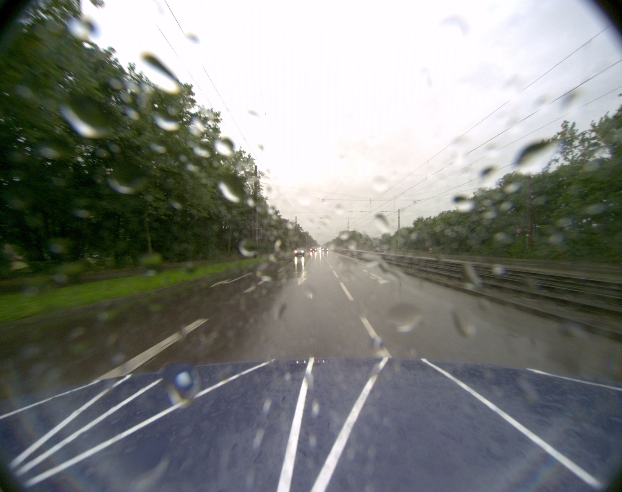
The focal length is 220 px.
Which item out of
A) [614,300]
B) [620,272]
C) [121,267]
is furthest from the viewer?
[620,272]

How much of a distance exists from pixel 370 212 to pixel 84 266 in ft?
84.3

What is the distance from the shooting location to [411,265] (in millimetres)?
16849

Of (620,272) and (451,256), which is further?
(451,256)

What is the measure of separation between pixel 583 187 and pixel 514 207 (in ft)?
29.6

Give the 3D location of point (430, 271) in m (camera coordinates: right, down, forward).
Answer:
(7.24, 1.43, 13.34)

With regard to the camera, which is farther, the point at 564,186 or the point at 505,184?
the point at 505,184

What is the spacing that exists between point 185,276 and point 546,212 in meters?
38.6

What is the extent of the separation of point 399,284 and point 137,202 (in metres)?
16.3

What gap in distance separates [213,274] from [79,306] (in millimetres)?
6643

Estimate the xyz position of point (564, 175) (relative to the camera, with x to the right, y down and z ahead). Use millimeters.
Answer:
(28571, -8194, 24719)

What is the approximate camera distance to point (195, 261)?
23.4 meters

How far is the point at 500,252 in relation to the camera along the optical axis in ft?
97.8

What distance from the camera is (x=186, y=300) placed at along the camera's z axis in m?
7.43

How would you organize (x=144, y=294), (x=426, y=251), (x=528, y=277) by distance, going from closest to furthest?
(x=144, y=294), (x=528, y=277), (x=426, y=251)

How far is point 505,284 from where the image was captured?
28.3 ft

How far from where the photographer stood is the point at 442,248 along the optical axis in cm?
4340

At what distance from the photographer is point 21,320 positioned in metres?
5.26

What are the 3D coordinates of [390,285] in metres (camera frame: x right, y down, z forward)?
(3.17, 1.51, 8.82)

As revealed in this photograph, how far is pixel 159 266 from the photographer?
61.0 feet

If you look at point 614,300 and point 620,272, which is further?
point 620,272

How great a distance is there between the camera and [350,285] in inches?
362

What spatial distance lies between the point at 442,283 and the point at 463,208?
3975 centimetres
